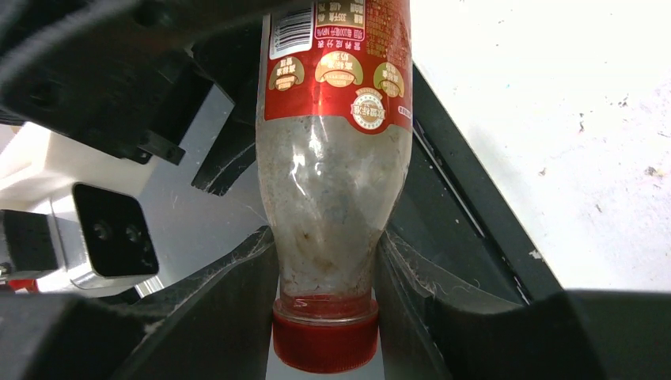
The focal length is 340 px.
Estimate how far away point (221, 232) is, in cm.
48.9
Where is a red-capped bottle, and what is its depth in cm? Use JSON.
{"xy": [334, 115], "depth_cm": 10.7}
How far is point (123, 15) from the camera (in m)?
0.081
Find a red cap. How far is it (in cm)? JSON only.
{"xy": [315, 348], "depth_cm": 11.0}
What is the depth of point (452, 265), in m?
0.342
